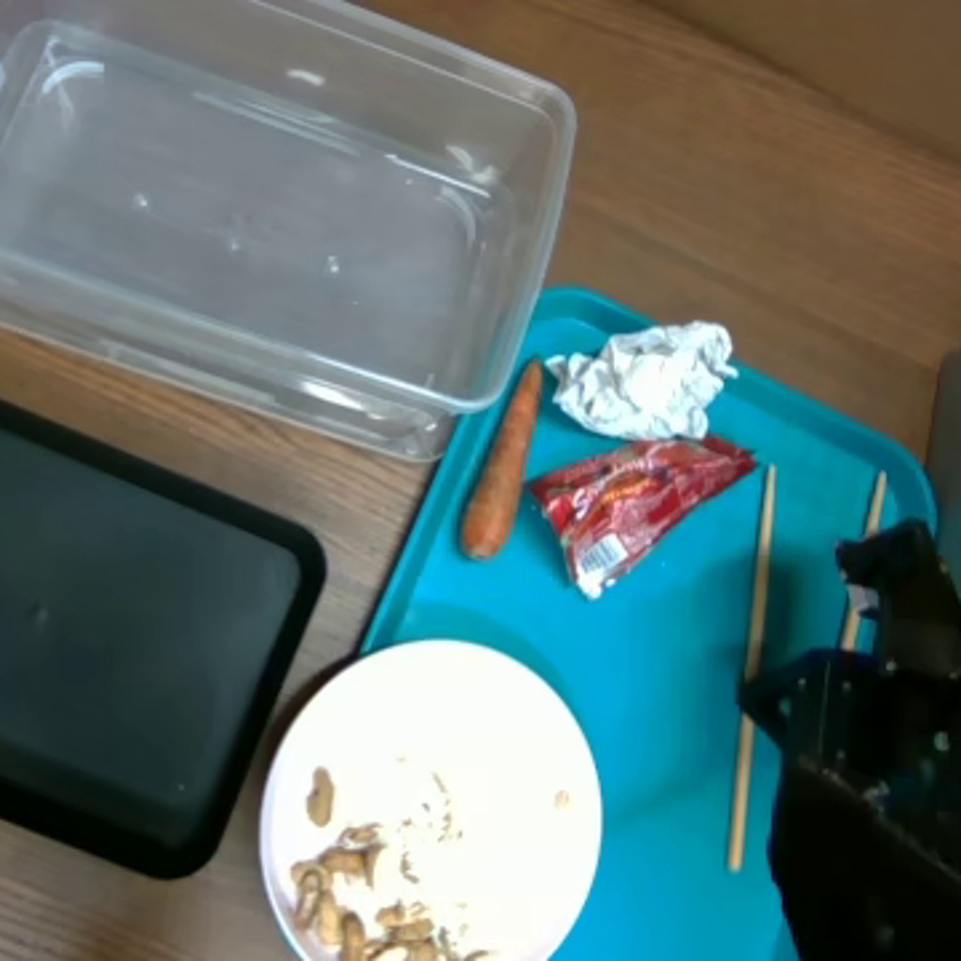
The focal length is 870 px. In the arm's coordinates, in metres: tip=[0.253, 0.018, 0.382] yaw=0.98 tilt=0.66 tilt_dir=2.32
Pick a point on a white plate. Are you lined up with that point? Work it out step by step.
White plate: pixel (433, 708)
Spot straight below the gripper: (233, 675)
Offset right in the picture ≈ 0.108 m
Offset up in the picture ≈ -0.016 m
Picture right, in the arm's axes = (cos(yaw), sin(yaw)) = (cos(0.98), sin(0.98)) = (0.557, 0.830)
Picture up, in the arm's axes = (-sin(yaw), cos(yaw)) = (-0.830, 0.557)
Move = offset right × picture right + offset up × picture up = 0.108 × (0.557, 0.830) + (-0.016) × (-0.830, 0.557) = (0.073, 0.081) m
Target = tip + move = (0.253, 0.018) + (0.073, 0.081) = (0.326, 0.099) m
Length of the move = √(0.073² + 0.081²) = 0.109 m
Lined up (within 0.02 m)? 0.109 ≥ 0.02, so no
